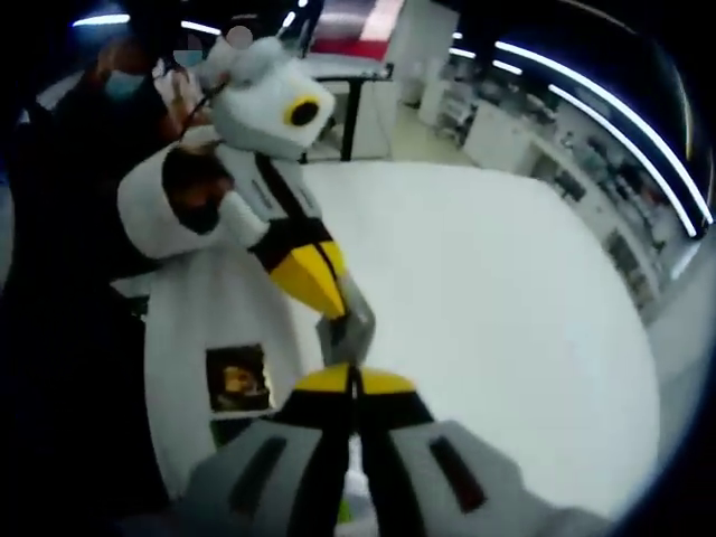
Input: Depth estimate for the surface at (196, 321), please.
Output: 20.3 cm
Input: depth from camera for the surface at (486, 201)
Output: 43.8 cm
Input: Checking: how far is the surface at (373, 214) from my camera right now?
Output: 34.5 cm
